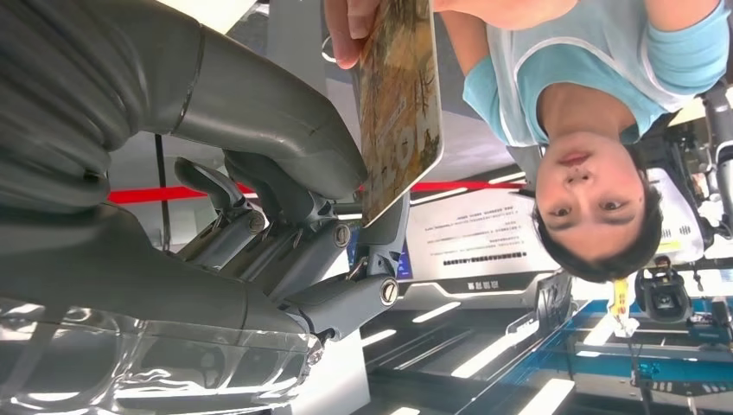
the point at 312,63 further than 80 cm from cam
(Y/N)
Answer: Y
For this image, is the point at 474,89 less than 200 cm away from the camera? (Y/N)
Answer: Y
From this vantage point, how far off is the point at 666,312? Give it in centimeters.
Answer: about 150.0 cm
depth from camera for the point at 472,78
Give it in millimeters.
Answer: about 679 mm
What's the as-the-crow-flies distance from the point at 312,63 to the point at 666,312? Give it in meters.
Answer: about 1.785 m
